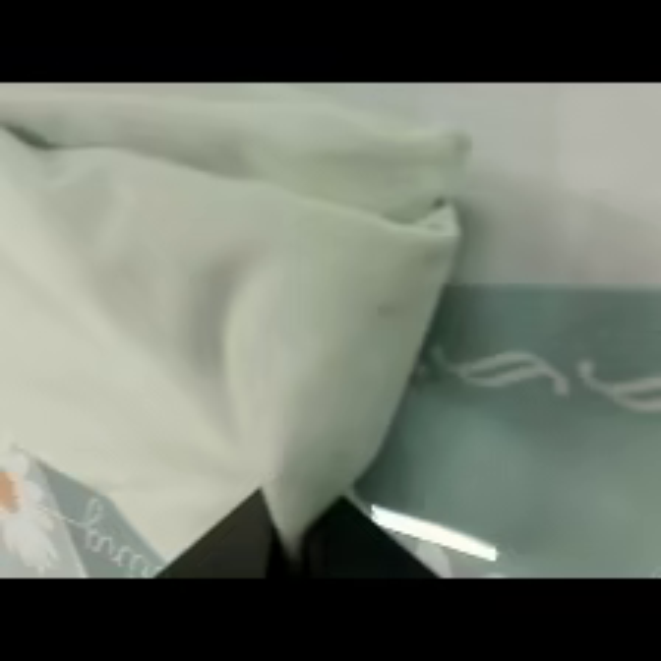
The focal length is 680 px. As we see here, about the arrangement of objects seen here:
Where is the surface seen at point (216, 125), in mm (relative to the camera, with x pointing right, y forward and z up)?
(-17, 167, 60)

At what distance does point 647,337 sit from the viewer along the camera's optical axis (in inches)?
5.02

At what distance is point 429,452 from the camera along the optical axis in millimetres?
169

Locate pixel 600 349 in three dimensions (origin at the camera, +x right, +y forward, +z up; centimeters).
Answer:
(6.2, 13.4, 0.4)

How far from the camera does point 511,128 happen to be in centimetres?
12.7

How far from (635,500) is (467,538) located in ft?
0.138

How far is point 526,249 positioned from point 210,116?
0.274 feet

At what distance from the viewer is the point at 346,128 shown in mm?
149

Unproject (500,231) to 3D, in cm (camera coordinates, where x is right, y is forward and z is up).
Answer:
(4.3, 13.7, 2.8)

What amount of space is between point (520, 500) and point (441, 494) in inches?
0.79

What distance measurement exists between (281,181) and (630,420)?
0.303 ft

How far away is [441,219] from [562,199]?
0.084 feet

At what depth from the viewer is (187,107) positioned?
0.172 meters

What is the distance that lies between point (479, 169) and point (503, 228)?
0.042 ft

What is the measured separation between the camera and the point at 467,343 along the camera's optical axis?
152mm

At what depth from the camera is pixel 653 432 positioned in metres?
0.134

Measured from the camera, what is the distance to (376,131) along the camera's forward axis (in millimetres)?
146

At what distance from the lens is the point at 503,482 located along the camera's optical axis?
0.521 ft
